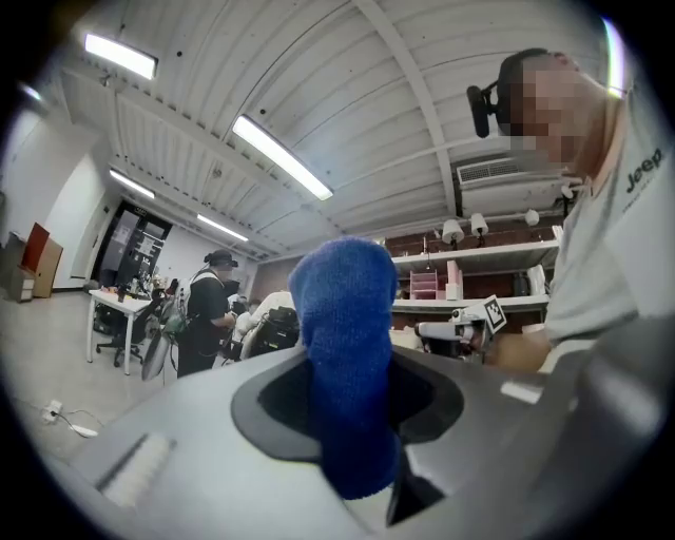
Depth ordering question: the spot at (389, 210) in front of the spot at (393, 191) relative to the camera? Write 1 for yes and 0 for no.
Answer: 0
The spot at (418, 173) is less than 4 m from camera, true? Write 1 for yes and 0 for no.
Answer: 1
Say the depth of the spot at (347, 232). Report lengths in m. Tell me briefly.
Answer: 3.18 m from the camera.
